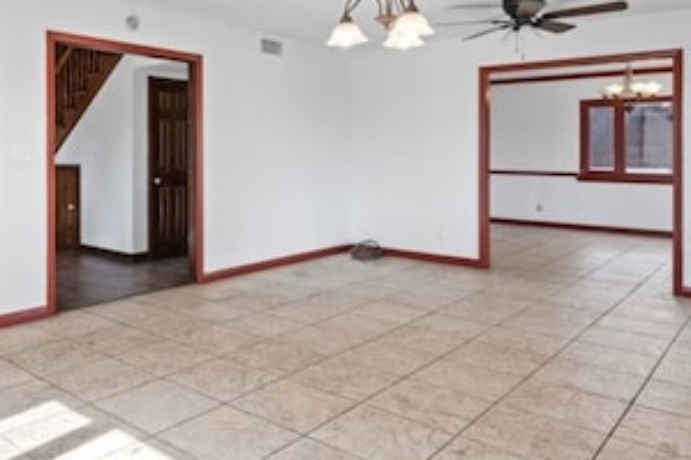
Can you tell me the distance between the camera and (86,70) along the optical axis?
22.7 ft

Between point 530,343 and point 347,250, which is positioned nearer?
point 530,343

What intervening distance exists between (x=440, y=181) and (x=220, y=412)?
4.85 meters

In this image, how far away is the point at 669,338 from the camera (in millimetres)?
4789

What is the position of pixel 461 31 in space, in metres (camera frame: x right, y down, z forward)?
(1.10, -2.03, 6.50)

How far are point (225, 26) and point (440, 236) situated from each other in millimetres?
3384

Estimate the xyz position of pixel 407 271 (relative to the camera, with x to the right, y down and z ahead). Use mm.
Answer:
(575, 412, 6818)

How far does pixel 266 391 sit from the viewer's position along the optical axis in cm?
330

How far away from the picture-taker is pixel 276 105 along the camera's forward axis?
654 cm

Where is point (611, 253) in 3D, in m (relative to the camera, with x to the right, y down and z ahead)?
(3.08, 0.23, 8.42)

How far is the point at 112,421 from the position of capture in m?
2.79

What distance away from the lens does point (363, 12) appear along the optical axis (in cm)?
553

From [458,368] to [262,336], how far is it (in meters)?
1.27

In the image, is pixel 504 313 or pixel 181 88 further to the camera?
pixel 181 88

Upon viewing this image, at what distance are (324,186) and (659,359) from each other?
3946mm

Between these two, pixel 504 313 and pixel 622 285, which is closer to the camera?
pixel 504 313

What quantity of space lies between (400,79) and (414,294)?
9.43 feet

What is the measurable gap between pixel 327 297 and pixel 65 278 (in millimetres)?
2583

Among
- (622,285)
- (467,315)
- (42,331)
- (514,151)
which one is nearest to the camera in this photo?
(42,331)

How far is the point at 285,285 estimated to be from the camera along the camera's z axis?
587 centimetres

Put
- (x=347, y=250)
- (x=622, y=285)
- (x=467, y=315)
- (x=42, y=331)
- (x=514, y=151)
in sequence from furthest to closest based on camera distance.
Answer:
(x=514, y=151) > (x=347, y=250) > (x=622, y=285) > (x=467, y=315) > (x=42, y=331)

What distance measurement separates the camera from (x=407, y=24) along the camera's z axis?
3304 millimetres

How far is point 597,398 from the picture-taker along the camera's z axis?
3.56 m
